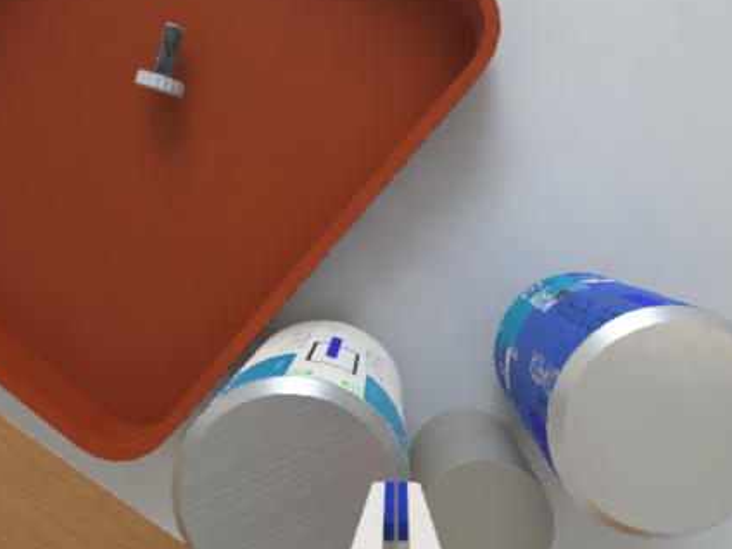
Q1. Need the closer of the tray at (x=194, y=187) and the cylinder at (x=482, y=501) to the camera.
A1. The cylinder.

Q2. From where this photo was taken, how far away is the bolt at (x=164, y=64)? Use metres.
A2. Approximately 0.285 m.

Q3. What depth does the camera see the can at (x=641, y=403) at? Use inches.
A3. Approximately 7.8 in.

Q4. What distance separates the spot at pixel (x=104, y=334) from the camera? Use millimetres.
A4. Approximately 310 mm.

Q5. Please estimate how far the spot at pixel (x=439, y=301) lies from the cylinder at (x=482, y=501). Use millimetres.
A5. Approximately 94 mm.

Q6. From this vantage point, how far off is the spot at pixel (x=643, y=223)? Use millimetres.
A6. Approximately 301 mm.

